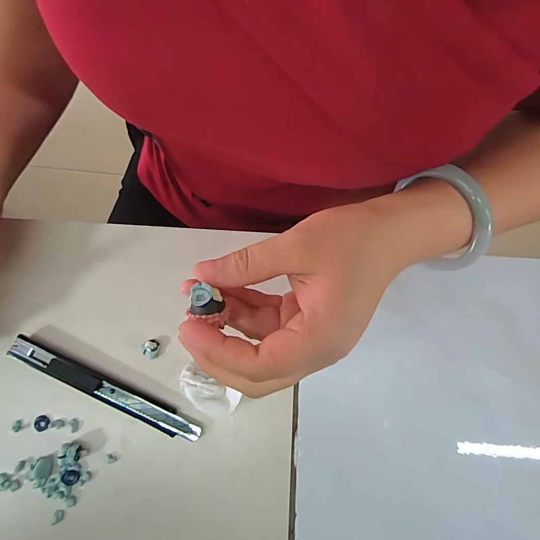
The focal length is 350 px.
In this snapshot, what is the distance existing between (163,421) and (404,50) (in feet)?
0.746

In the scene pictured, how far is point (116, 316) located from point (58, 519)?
0.123 m

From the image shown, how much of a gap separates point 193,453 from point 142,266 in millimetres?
129

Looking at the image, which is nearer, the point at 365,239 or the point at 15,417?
the point at 365,239

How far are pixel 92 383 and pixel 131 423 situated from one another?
0.036 metres

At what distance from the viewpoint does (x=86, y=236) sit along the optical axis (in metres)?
0.251

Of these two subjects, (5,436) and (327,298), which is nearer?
(327,298)

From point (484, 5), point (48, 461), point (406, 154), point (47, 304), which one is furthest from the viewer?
point (47, 304)

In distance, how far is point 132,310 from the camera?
0.241m

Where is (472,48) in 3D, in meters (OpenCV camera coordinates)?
(0.074, -0.081, 0.129)

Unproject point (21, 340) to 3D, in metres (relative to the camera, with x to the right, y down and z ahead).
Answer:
(-0.162, 0.046, 0.223)

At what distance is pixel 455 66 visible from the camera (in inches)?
5.25

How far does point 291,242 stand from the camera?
0.513ft

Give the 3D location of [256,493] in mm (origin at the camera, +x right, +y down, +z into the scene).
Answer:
(-8, 138, 214)

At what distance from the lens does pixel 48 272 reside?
24.5 cm

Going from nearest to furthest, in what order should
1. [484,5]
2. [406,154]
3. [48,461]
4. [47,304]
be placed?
1. [484,5]
2. [406,154]
3. [48,461]
4. [47,304]

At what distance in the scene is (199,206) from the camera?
0.344m

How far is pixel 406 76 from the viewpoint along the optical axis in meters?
0.135

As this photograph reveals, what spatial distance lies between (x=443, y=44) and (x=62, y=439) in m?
0.283

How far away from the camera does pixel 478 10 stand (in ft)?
0.393

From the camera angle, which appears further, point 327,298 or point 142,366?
point 142,366

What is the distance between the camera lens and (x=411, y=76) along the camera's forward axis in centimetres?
13.5

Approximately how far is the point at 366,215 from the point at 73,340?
20.3cm
